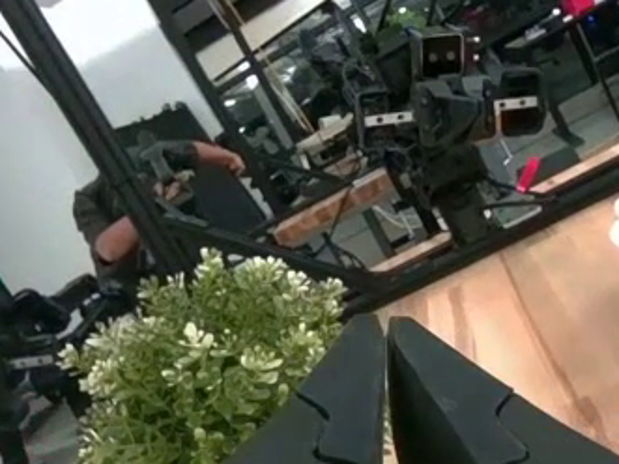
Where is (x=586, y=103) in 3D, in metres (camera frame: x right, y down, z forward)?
(1.979, -0.916, 4.255)

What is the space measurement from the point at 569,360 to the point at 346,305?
1.235 feet

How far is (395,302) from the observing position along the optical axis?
768mm

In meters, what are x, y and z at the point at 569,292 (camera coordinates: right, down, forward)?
(0.239, 0.056, 0.547)

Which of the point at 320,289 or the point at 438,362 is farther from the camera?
the point at 320,289

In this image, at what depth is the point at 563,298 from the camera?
0.541m

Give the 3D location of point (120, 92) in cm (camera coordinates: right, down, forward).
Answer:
(-125.2, -92.7, 412.5)

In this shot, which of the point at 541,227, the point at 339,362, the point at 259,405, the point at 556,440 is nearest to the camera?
the point at 556,440

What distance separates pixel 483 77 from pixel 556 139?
362.8 cm

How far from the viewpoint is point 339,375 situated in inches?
3.08

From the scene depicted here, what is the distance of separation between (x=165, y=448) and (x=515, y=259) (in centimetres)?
49.5

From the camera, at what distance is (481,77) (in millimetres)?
578

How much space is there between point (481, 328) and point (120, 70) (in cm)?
393.4

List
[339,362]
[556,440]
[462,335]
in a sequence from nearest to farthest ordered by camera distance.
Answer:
1. [556,440]
2. [339,362]
3. [462,335]

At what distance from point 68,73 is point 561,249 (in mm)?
616

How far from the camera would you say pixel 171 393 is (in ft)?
1.032

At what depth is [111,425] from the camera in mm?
308

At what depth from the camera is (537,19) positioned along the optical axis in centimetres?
428.8

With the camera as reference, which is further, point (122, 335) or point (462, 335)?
point (462, 335)

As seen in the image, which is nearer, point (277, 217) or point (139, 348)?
point (139, 348)

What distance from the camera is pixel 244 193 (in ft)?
6.931

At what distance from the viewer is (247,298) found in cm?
33.3

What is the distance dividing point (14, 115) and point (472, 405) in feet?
15.438
